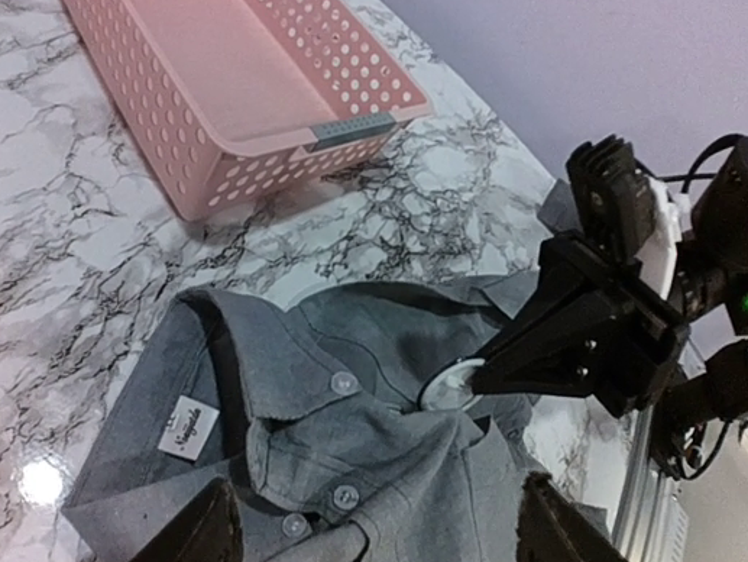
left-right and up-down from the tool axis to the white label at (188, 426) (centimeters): 9 to the left, 8 down
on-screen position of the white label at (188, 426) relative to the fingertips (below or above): above
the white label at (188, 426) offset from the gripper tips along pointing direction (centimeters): 10
